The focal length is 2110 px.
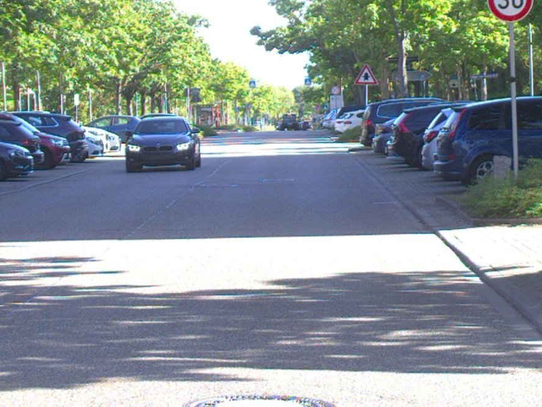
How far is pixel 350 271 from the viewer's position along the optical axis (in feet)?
67.4

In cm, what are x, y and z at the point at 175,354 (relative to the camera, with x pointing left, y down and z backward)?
(61, 95, -1347)

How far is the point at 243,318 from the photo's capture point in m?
15.8

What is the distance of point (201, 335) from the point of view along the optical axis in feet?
48.1

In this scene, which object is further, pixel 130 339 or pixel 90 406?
pixel 130 339

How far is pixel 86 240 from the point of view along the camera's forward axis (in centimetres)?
2617

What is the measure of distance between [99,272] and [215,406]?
961 centimetres

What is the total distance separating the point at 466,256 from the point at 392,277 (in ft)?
9.83

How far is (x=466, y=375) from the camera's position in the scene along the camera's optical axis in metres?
12.4

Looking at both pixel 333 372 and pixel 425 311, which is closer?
pixel 333 372

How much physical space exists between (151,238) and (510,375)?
14068 mm

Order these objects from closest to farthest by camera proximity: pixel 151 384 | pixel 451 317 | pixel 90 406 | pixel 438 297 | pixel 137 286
pixel 90 406
pixel 151 384
pixel 451 317
pixel 438 297
pixel 137 286

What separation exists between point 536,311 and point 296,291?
2848 mm

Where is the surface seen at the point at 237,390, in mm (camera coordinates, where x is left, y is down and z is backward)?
(182, 1014, -11607)

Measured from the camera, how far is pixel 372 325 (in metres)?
15.3

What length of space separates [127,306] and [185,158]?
125 ft

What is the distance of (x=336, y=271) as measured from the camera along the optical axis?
2059cm

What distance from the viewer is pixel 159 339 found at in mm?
14363

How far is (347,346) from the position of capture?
1401 cm

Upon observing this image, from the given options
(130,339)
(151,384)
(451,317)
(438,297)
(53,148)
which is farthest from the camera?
(53,148)

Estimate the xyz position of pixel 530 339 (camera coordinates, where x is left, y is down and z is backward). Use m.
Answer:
(-1.78, 0.92, -14.46)

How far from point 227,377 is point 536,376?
1.81 metres

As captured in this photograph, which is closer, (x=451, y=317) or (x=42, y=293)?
(x=451, y=317)
